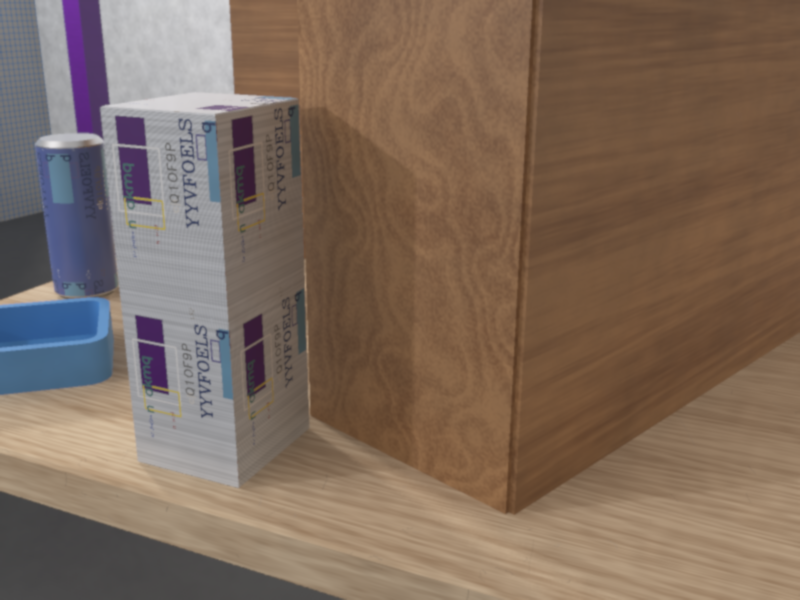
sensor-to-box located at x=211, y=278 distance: 0.423 meters
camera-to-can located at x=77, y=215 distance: 0.712 meters
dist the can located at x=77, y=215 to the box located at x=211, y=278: 0.341 meters
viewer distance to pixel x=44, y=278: 3.496 meters
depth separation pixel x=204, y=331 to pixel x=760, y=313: 0.174 meters
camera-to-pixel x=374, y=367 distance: 0.483 meters
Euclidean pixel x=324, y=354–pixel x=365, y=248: 0.081 meters
